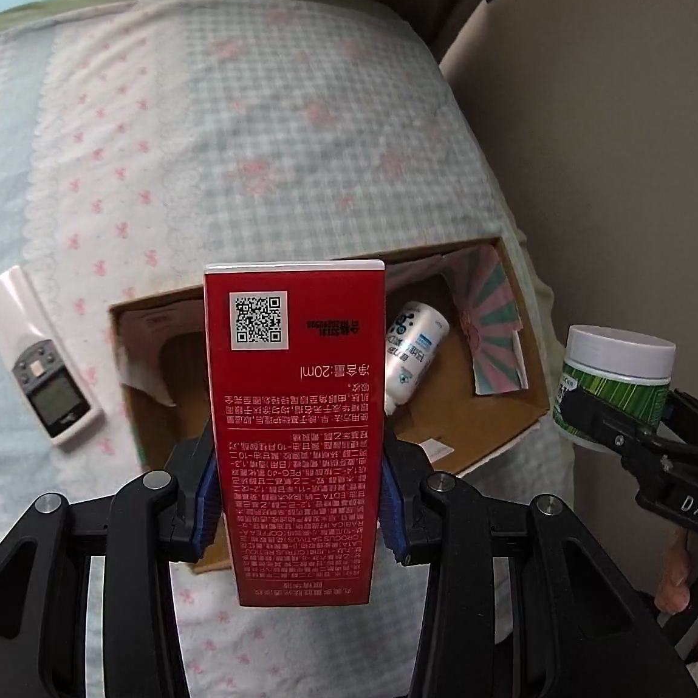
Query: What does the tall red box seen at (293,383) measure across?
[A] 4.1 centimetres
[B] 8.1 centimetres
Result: A
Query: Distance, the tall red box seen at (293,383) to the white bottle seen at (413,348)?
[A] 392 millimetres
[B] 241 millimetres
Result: B
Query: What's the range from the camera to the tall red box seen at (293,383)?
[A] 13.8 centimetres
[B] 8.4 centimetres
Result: B
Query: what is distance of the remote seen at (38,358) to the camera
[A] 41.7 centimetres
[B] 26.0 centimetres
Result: B
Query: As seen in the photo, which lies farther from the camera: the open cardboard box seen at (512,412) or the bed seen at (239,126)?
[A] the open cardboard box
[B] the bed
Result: B
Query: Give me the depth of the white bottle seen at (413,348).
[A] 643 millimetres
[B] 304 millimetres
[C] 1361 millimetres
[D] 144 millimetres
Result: B
